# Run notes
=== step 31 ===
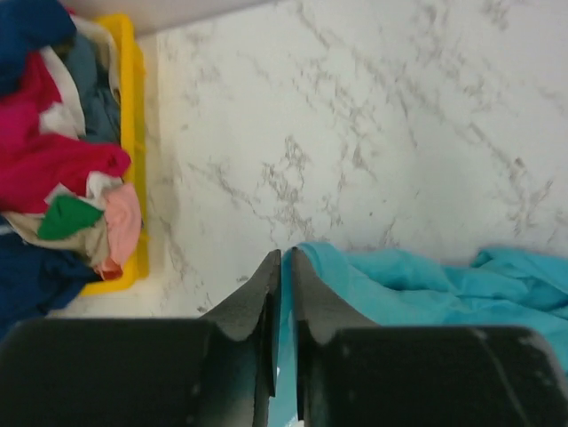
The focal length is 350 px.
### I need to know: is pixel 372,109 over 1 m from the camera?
No

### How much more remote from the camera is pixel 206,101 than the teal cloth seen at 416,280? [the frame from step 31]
0.120 m

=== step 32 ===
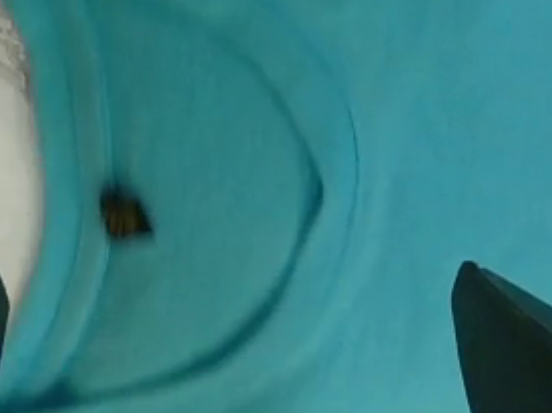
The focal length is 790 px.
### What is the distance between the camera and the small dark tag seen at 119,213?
0.242 m

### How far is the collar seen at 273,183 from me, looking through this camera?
0.254 m

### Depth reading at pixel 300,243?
0.268 m

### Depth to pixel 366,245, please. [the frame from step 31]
0.415 m

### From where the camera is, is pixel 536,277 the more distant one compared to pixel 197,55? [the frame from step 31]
No

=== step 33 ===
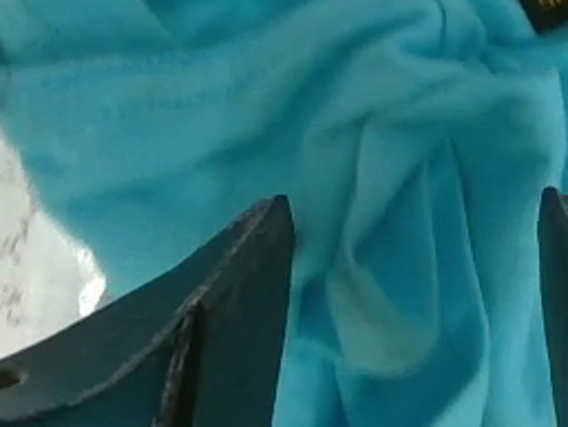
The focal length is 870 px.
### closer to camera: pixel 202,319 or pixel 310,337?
Pixel 202,319

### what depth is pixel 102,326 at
0.096 m

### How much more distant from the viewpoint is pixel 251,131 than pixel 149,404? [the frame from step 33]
0.095 m

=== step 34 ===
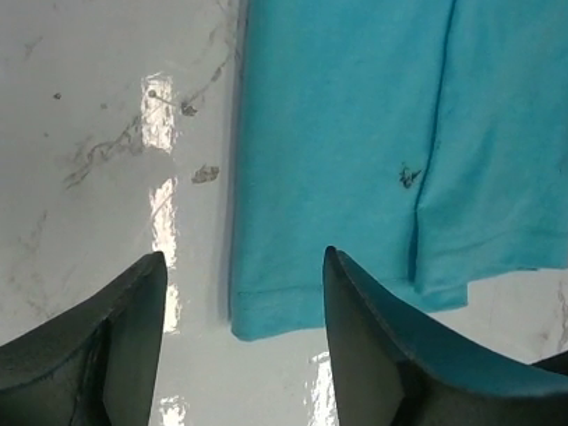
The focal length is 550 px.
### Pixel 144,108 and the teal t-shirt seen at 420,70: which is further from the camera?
The teal t-shirt seen at 420,70

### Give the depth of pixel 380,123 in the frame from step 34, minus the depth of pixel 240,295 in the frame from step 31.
0.139 m

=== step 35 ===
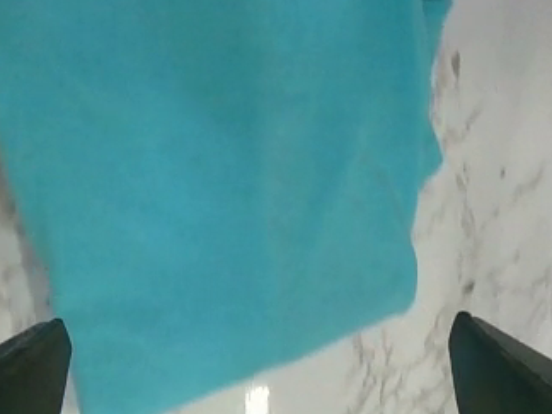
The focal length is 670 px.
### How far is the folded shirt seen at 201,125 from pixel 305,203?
0.069 m

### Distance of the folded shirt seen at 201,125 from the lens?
0.280 m

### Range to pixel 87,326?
0.284 m

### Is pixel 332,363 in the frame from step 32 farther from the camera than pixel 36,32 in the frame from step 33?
Yes

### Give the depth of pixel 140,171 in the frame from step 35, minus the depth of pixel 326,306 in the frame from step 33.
0.096 m

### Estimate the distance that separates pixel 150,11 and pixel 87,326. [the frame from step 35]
0.133 m

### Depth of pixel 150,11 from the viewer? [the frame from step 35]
0.256 m

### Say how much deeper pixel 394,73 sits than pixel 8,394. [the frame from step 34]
0.175 m

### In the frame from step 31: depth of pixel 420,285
0.370 m

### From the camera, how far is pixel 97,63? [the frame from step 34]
0.171 m

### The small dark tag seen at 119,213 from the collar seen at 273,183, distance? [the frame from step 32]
0.050 m

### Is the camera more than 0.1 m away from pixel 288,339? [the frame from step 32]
Yes

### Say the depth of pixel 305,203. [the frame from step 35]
0.321 m

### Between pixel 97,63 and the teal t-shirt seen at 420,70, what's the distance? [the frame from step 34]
0.135 m

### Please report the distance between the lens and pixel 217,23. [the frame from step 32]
0.224 m

